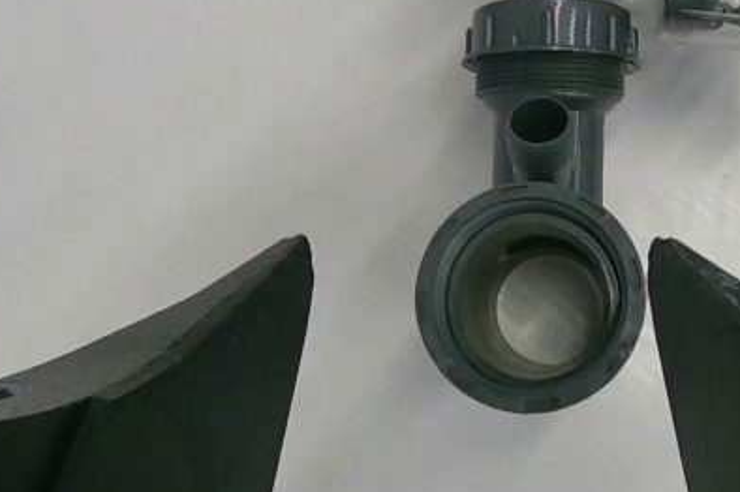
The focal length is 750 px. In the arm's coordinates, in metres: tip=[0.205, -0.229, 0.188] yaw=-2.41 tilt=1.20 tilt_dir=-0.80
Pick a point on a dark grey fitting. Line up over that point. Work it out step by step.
Dark grey fitting: pixel (530, 282)
Where the gripper would land: (520, 337)
Offset right in the picture: about 0.004 m
Offset up in the picture: about 0.023 m
Picture right, in the arm's axes = (cos(yaw), sin(yaw)) = (cos(-2.41), sin(-2.41)) = (-0.744, -0.668)
Picture up, in the arm's axes = (-sin(yaw), cos(yaw)) = (0.668, -0.744)
Move = offset right * picture right + offset up * picture up = 0.004 * (-0.744, -0.668) + 0.023 * (0.668, -0.744) = (0.012, -0.020) m
Goal = tip + move = (0.205, -0.229) + (0.012, -0.020) = (0.217, -0.249) m
Length of the move = sqrt(0.012^2 + (-0.020)^2) = 0.023 m
Lined up before the move (within 0.02 m)? 0.023 >= 0.02, so no
